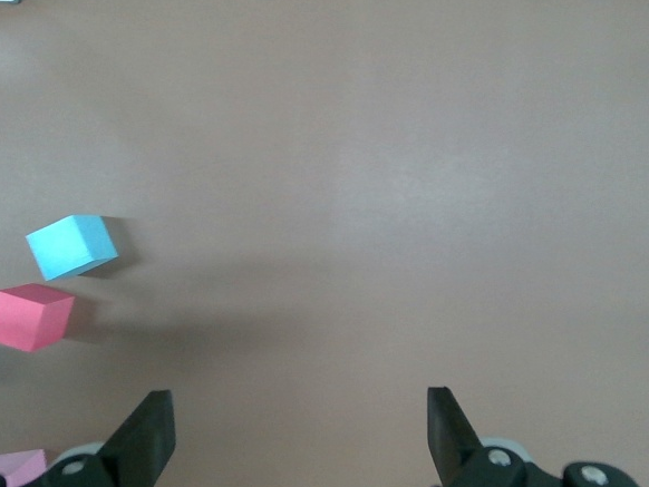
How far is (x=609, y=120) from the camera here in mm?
538

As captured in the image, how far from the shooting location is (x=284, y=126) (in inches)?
21.67

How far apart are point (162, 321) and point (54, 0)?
438 mm

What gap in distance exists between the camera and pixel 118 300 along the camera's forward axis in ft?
1.86

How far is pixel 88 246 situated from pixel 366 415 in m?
0.40

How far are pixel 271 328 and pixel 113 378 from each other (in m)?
0.22

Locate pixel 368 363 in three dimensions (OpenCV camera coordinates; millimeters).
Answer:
(57, 156, 561)

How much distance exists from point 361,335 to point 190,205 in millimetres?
278

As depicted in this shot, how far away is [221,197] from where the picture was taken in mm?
557

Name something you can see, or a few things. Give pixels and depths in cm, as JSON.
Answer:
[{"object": "light blue block", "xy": [70, 246], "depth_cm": 50.3}, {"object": "pink block", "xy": [10, 467], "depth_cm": 55.6}]

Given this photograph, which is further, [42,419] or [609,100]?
[42,419]

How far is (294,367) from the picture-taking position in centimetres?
56.4

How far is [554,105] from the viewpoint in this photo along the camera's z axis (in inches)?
21.24

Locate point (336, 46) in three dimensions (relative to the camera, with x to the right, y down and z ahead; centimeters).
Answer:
(1.5, -25.2, 54.4)

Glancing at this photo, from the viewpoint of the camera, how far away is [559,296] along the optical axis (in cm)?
55.1

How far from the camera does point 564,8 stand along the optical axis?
53.4 cm
